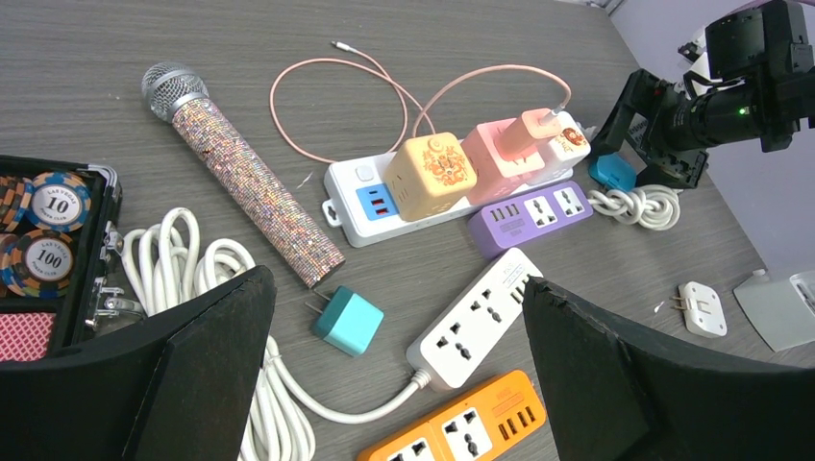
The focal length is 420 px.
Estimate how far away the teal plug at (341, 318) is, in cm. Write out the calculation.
True span ≈ 4.3 cm
Edges: (327, 341), (357, 294)
Apparent span = sqrt((357 - 327)^2 + (341 - 294)^2) = 56 px
Distance from the camera = focal length * true span / apparent span = 420 * 4.3 / 56 = 32.2 cm
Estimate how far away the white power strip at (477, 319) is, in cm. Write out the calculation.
True span ≈ 5.2 cm
Edges: (456, 299), (498, 340)
Apparent span = sqrt((498 - 456)^2 + (340 - 299)^2) = 59 px
Distance from the camera = focal length * true span / apparent span = 420 * 5.2 / 59 = 37.0 cm
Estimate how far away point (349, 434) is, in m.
0.317
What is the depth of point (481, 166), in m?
0.394
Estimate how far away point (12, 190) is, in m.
0.267
